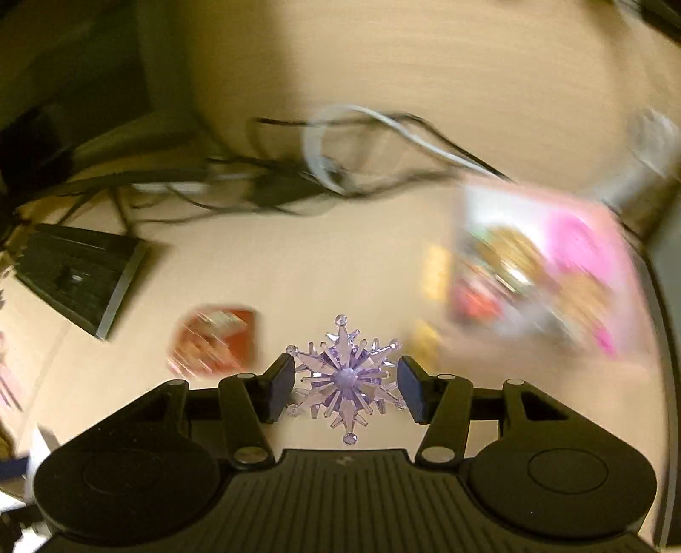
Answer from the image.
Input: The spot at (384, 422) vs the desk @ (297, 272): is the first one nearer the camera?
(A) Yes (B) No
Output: (A)
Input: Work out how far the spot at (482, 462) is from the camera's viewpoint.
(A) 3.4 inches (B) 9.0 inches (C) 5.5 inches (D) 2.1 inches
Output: (D)
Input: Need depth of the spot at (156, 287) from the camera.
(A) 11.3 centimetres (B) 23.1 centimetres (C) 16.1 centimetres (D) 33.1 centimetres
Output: (D)
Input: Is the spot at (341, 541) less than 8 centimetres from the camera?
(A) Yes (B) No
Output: (A)
